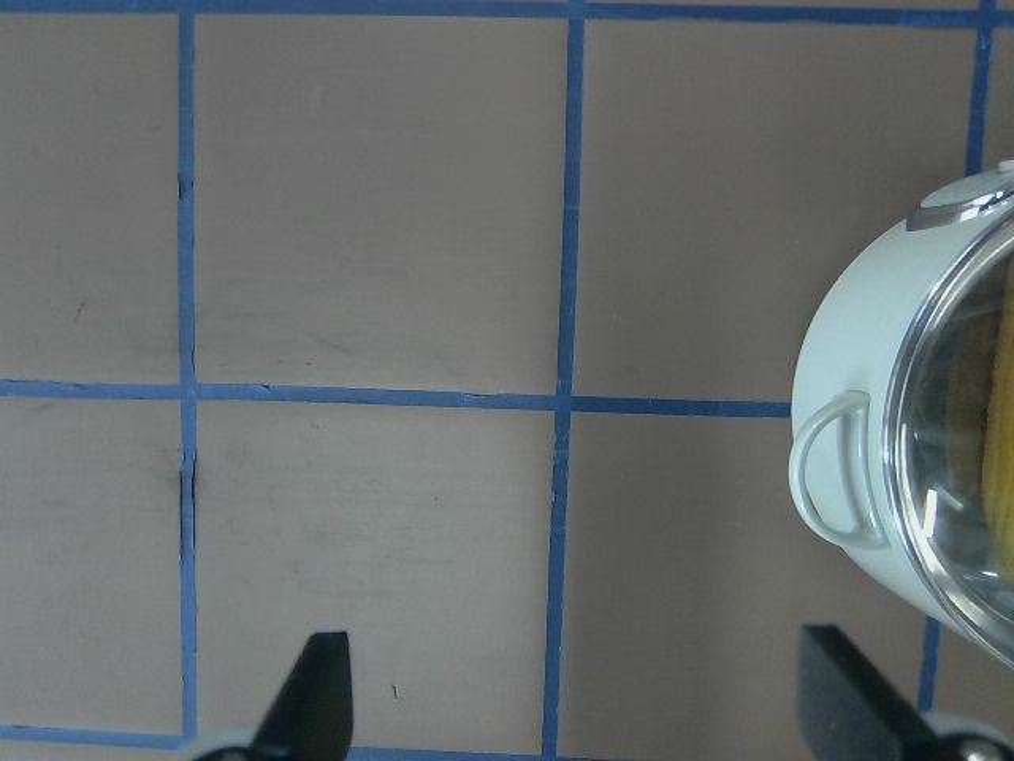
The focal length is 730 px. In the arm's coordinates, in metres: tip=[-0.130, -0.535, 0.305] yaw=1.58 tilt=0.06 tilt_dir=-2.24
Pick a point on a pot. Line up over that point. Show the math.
Pot: pixel (856, 365)
Where the gripper would land: (552, 440)
Gap right in the picture ~ 0.144 m
Gap up in the picture ~ 0.052 m
Picture right, in the arm's axes = (cos(yaw), sin(yaw)) = (cos(1.58), sin(1.58)) = (-0.009, 1.000)
Picture up, in the arm's axes = (-sin(yaw), cos(yaw)) = (-1.000, -0.009)
Move = gap right * picture right + gap up * picture up = 0.144 * (-0.009, 1.000) + 0.052 * (-1.000, -0.009) = (-0.053, 0.144) m
Goal = tip + move = (-0.130, -0.535) + (-0.053, 0.144) = (-0.183, -0.391) m
Distance to move = sqrt((-0.053)**2 + 0.144**2) = 0.153 m
Already lined up (within 0.02 m)? 0.153 >= 0.02, so no
